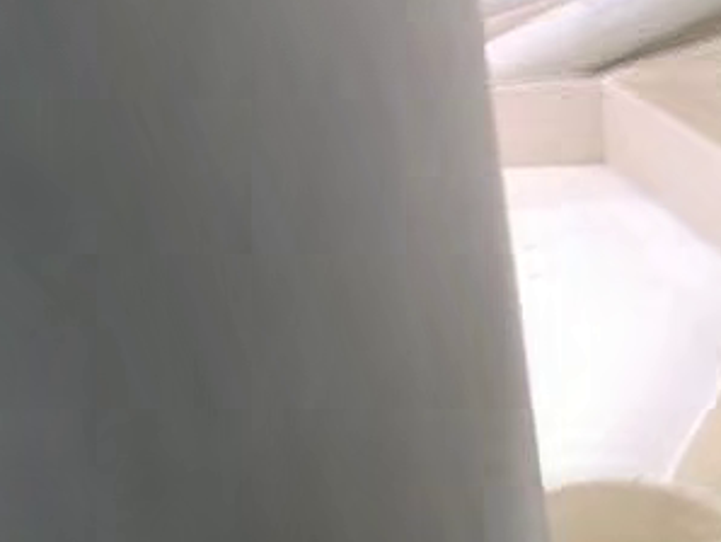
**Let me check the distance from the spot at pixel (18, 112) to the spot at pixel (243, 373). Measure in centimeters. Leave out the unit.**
2.0

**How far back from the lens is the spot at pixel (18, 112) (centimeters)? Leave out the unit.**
5.3

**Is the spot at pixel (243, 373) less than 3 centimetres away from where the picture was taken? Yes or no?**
no

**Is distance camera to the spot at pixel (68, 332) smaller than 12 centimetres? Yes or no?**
yes

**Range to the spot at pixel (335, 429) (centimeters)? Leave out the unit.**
6.5

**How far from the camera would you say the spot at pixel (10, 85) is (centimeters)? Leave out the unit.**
5.2

